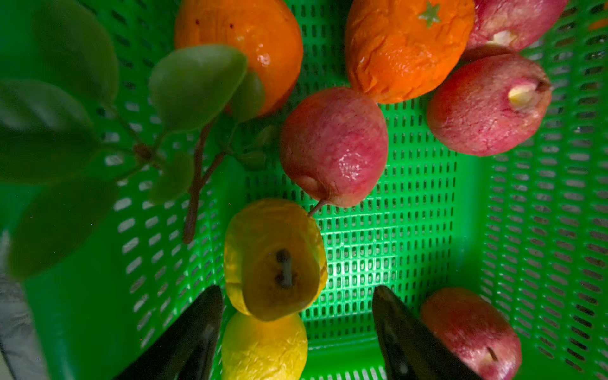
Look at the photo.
- Please say whether the fruit basket seen at (497,224) appears left or right of the lemon seen at (264,349) in the photo.
= right
- Moving forward 15 centimetres, would the gripper's fingertips go farther than the fruit basket seen at (497,224)? Answer yes or no.
= Yes
- On screen, relative to the lemon seen at (264,349), is the fruit basket seen at (497,224) up or down?
= up
